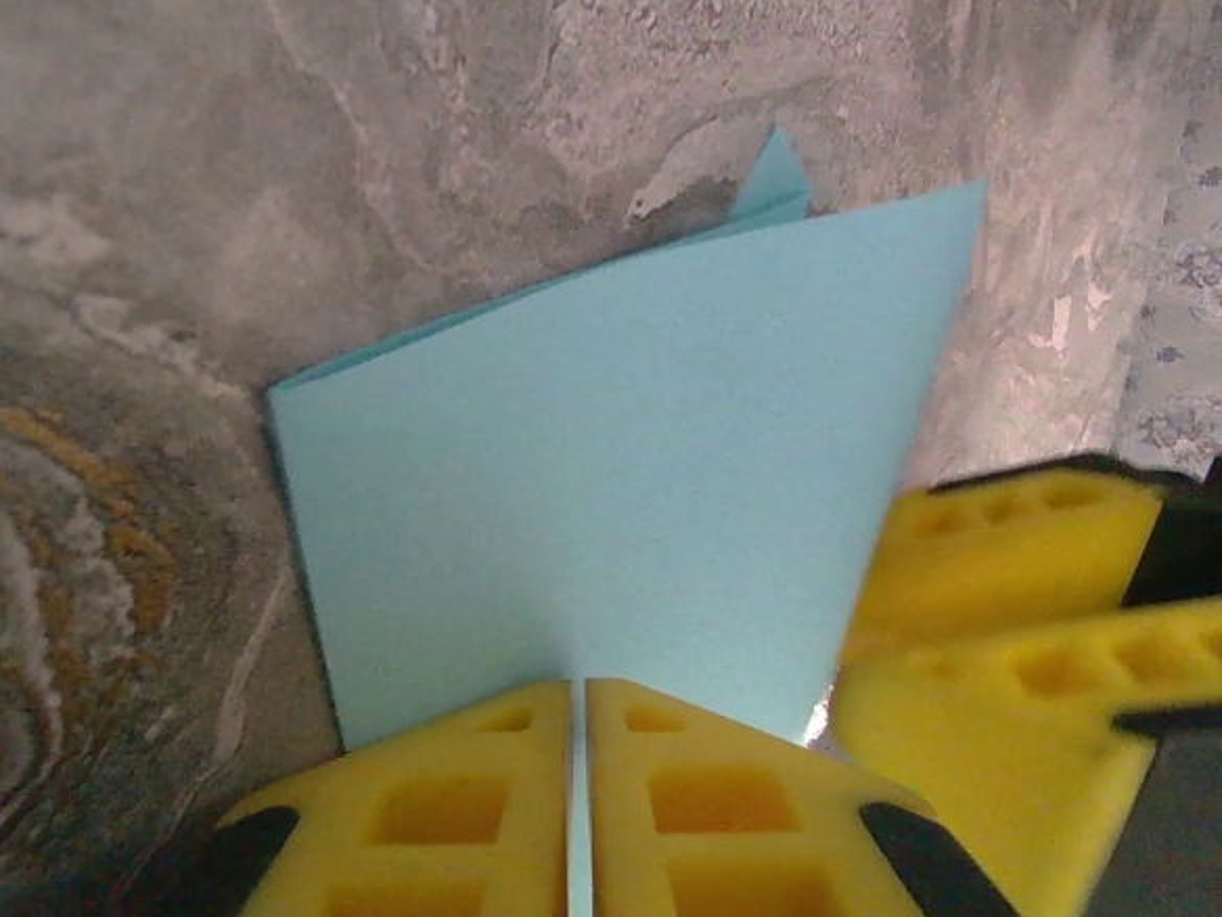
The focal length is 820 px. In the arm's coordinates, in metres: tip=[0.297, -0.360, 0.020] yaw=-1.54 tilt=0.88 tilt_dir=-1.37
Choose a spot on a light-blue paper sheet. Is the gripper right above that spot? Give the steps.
Light-blue paper sheet: at (624, 467)
Spot straight below the gripper: (541, 706)
Error right in the picture ≈ 0.010 m
Error up in the picture ≈ 0.028 m
Picture right, in the arm's axes = (cos(yaw), sin(yaw)) = (cos(-1.54), sin(-1.54)) = (0.031, -1.000)
Picture up, in the arm's axes = (-sin(yaw), cos(yaw)) = (1.000, 0.031)
Move = error right × picture right + error up × picture up = 0.010 × (0.031, -1.000) + 0.028 × (1.000, 0.031) = (0.028, -0.009) m
Target = tip + move = (0.297, -0.360) + (0.028, -0.009) = (0.325, -0.369) m
Length of the move = √(0.028² + (-0.009)²) = 0.029 m
Lined up (within 0.02 m)? 0.029 ≥ 0.02, so no
